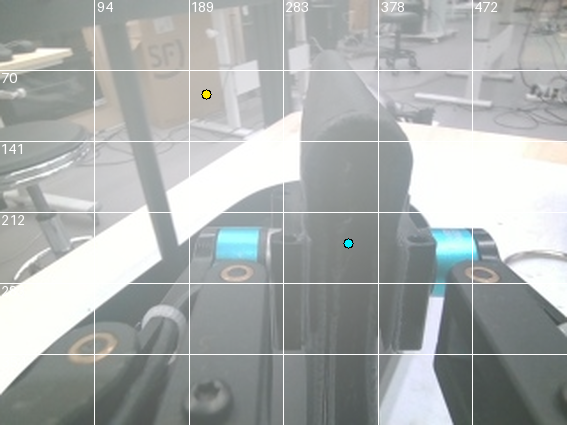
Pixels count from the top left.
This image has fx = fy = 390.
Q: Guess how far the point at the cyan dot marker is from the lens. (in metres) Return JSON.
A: {"result_m": 0.076}
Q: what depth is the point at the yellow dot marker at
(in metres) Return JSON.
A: {"result_m": 2.457}
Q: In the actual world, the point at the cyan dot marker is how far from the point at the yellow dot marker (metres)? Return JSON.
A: {"result_m": 2.545}
